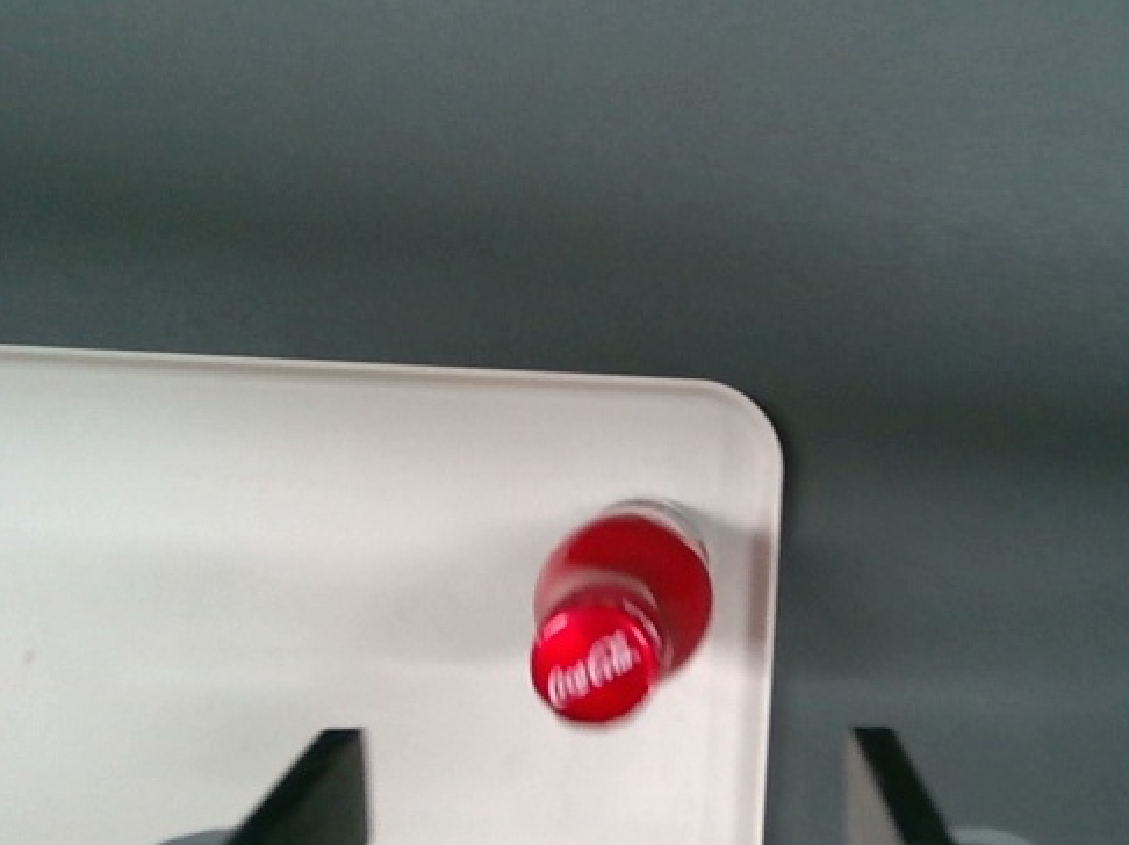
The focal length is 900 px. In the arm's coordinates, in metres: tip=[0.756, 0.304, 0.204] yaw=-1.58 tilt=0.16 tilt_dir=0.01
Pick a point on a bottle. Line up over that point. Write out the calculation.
Bottle: at (623, 614)
Where the gripper would land: (609, 705)
Offset right in the image ≈ 0.003 m
Offset up in the image ≈ 0.019 m
Image right, in the arm's axes = (cos(yaw), sin(yaw)) = (cos(-1.58), sin(-1.58)) = (-0.009, -1.000)
Image up, in the arm's axes = (-sin(yaw), cos(yaw)) = (1.000, -0.009)
Move = offset right × image right + offset up × image up = 0.003 × (-0.009, -1.000) + 0.019 × (1.000, -0.009) = (0.019, -0.003) m
Target = tip + move = (0.756, 0.304) + (0.019, -0.003) = (0.775, 0.301) m
Distance to move = √(0.019² + (-0.003)²) = 0.019 m
Already lined up (within 0.02 m)? 0.019 < 0.02, so yes
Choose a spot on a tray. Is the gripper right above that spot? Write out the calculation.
Tray: at (180, 581)
Where the gripper would land: (609, 705)
Offset right in the image ≈ -0.188 m
Offset up in the image ≈ 0.008 m
Image right, in the arm's axes = (cos(yaw), sin(yaw)) = (cos(-1.58), sin(-1.58)) = (-0.009, -1.000)
Image up, in the arm's axes = (-sin(yaw), cos(yaw)) = (1.000, -0.009)
Move = offset right × image right + offset up × image up = -0.188 × (-0.009, -1.000) + 0.008 × (1.000, -0.009) = (0.010, 0.188) m
Target = tip + move = (0.756, 0.304) + (0.010, 0.188) = (0.766, 0.492) m
Distance to move = √(0.010² + 0.188²) = 0.188 m
Lined up (within 0.02 m)? 0.188 ≥ 0.02, so no
